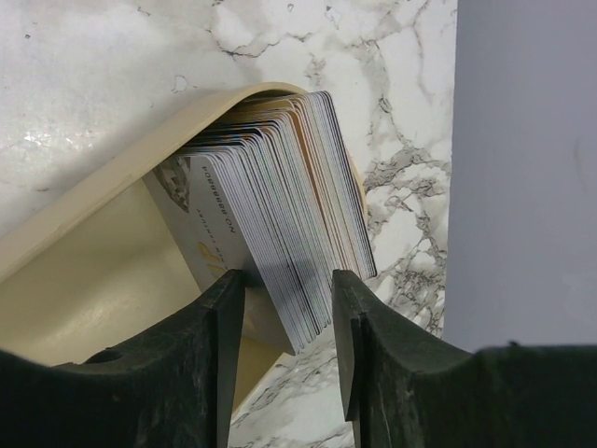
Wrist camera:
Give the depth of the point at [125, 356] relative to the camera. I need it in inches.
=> 2.8 in
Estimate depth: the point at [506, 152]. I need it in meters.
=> 0.320 m
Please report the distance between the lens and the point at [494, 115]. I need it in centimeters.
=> 32.0 cm
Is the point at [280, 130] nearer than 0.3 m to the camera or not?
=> yes
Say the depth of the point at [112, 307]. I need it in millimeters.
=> 166 mm
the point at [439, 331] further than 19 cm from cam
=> yes
